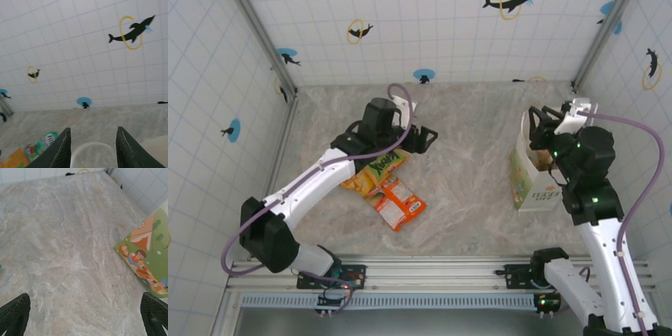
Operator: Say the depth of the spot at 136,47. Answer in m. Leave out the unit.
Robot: 0.525
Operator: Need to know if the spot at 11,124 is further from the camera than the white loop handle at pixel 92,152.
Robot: Yes
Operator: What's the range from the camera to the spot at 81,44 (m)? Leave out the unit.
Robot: 0.585
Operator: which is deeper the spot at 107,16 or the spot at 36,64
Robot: spot at 36,64
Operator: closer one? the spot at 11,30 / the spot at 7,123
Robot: spot at 11,30
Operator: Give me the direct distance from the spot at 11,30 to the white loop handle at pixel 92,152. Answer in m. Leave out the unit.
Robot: 0.632
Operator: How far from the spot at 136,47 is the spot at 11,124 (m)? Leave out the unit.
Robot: 0.812
